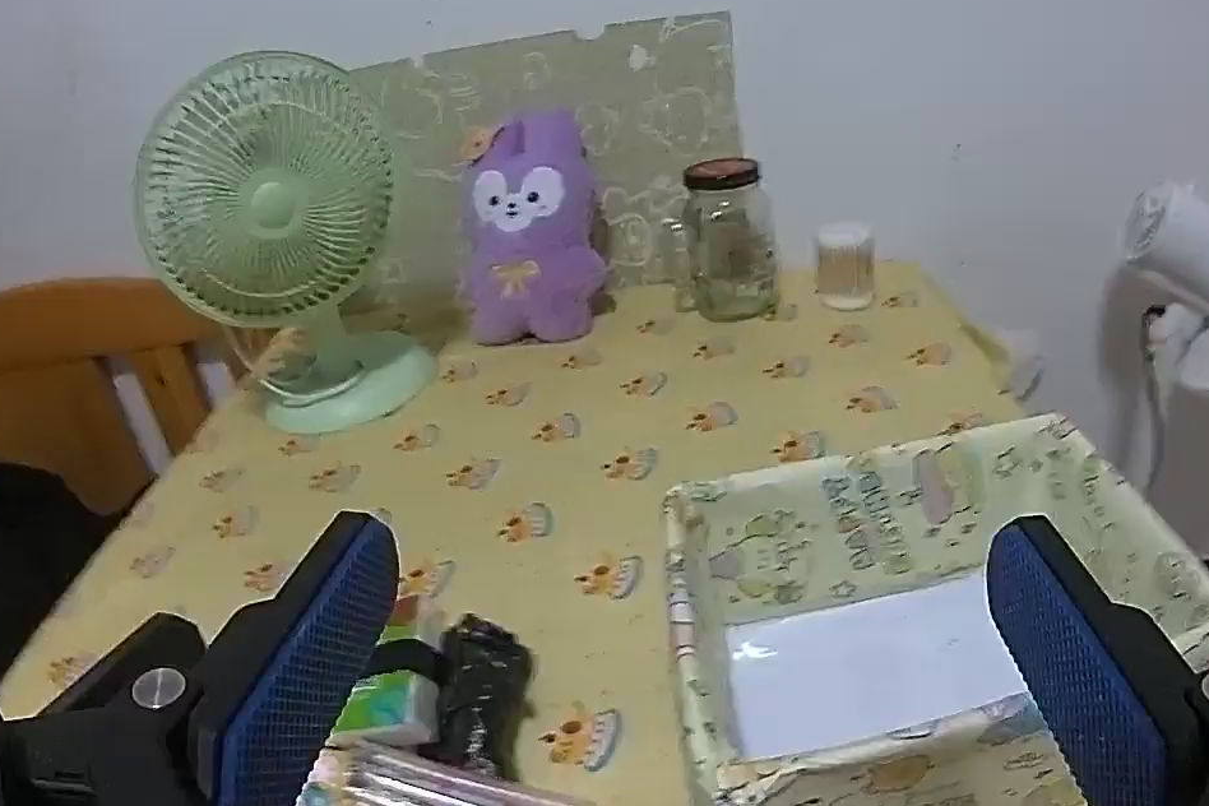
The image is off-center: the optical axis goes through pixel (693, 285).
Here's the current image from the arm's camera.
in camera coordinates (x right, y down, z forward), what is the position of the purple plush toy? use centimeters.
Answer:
(-15.1, -2.8, 72.4)
